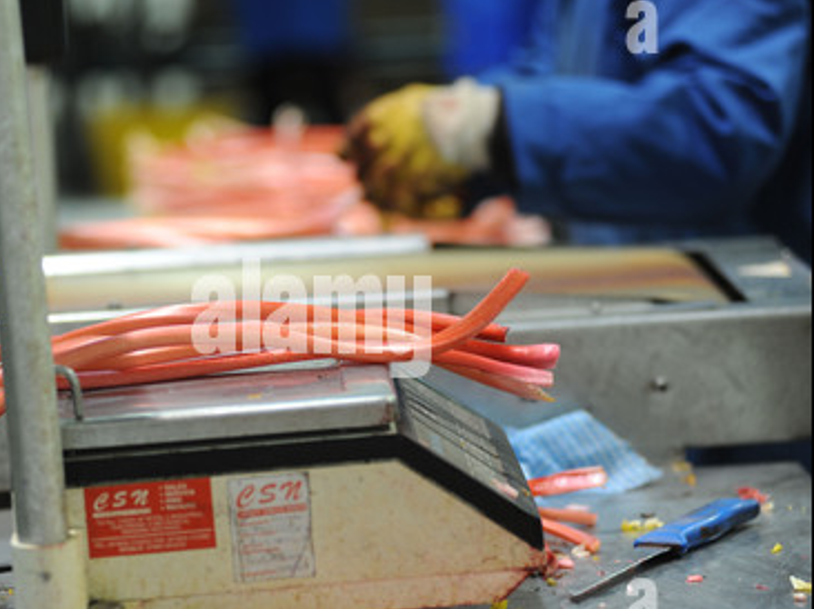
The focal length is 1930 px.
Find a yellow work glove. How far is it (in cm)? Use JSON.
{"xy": [421, 145], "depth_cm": 222.2}
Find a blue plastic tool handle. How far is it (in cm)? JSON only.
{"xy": [701, 525], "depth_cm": 141.6}
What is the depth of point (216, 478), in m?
1.186
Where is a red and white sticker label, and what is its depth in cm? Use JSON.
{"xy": [150, 518], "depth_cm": 118.9}
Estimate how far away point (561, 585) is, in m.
1.346
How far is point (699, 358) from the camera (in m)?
1.609
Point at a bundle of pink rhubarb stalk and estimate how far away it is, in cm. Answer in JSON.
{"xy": [250, 350], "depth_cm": 128.6}
